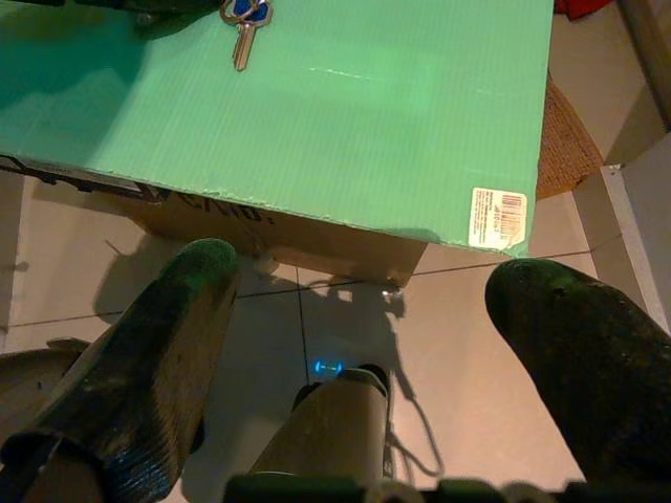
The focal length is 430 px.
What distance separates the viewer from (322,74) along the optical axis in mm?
225

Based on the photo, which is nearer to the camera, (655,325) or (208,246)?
(655,325)

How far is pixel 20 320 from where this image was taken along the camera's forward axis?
739 mm

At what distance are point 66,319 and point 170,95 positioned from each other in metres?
0.66

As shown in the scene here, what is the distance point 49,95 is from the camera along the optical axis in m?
0.23

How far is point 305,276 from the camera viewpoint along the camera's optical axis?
694mm

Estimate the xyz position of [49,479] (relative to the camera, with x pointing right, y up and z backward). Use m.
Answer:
(-0.032, -0.027, -0.048)

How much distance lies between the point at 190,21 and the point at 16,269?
0.75 m

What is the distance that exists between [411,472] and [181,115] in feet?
1.88

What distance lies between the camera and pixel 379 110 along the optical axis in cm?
22.1

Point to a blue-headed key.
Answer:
(246, 20)

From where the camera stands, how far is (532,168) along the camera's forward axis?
21.1 cm

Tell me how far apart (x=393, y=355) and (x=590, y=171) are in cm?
42.9

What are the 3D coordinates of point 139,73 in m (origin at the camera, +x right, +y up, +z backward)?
(-0.106, 0.094, -0.229)

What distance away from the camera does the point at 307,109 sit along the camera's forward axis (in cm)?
22.1

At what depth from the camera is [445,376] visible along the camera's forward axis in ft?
2.06

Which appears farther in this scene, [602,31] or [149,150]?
[602,31]

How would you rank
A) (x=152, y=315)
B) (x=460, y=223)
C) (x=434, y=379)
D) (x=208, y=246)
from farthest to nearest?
1. (x=434, y=379)
2. (x=460, y=223)
3. (x=208, y=246)
4. (x=152, y=315)
